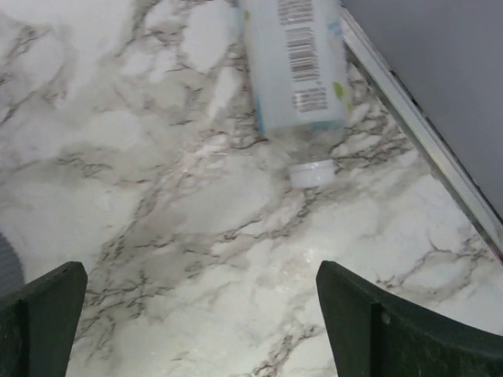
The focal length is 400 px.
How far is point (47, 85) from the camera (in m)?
0.29
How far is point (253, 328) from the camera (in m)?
0.32
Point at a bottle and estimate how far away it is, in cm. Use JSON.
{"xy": [292, 29], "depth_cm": 23.8}
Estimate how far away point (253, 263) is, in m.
0.31
